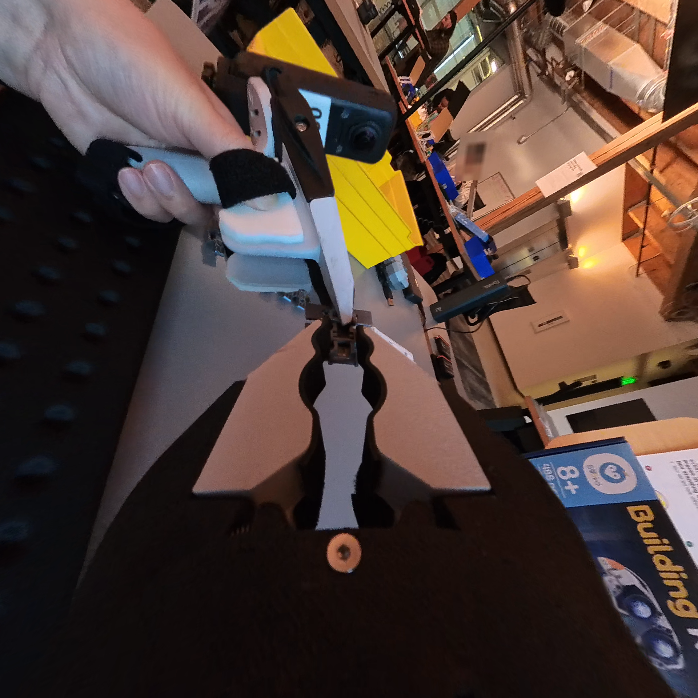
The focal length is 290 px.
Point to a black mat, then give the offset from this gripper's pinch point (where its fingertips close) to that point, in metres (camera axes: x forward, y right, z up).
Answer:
[56, 340], offset (-0.021, -0.130, -0.009)

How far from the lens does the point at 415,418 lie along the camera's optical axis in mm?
81

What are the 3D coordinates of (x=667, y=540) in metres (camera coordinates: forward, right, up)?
(0.287, 0.313, -0.188)

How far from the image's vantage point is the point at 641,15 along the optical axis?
337.2 centimetres

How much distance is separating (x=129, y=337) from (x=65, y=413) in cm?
4.7

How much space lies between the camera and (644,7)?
306.5cm

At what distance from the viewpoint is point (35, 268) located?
5.34 inches

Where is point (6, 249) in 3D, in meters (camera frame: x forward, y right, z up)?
(0.130, -0.152, 0.044)

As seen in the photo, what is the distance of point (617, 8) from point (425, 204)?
3837 mm

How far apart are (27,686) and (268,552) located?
125mm

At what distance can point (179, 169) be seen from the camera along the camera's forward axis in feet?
0.515

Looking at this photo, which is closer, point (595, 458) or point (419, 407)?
point (419, 407)

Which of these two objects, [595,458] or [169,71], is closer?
[169,71]

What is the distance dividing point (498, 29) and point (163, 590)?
11.453 ft

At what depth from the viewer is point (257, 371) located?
0.100 meters

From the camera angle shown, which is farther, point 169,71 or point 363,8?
point 363,8

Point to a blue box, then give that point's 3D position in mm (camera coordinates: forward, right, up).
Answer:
[623,548], at (303, 284, -206)

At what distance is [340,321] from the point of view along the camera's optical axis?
0.505 ft

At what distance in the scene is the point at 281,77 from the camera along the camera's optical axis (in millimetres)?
155
